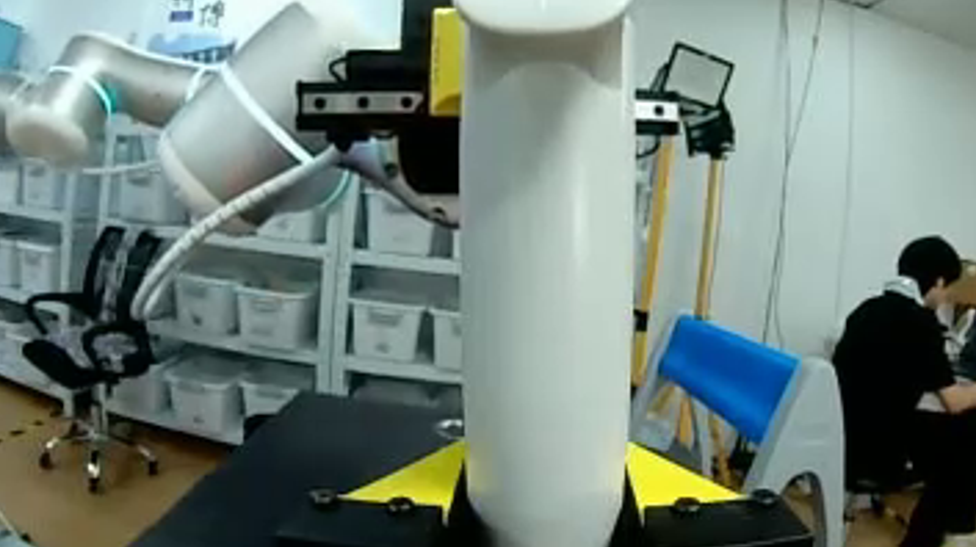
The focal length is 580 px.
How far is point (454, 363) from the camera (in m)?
2.16
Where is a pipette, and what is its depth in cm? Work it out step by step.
Location: (548, 363)
Edge pixels: (463, 385), (629, 385)
Size in the image = 629 - 463 = 166 px
Actual size ≈ 2.2 cm
Distance from the camera = focal length · actual size / size in the image = 580 · 2.2 / 166 = 7.7 cm
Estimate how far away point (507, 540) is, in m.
0.07
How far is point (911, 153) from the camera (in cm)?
294.3
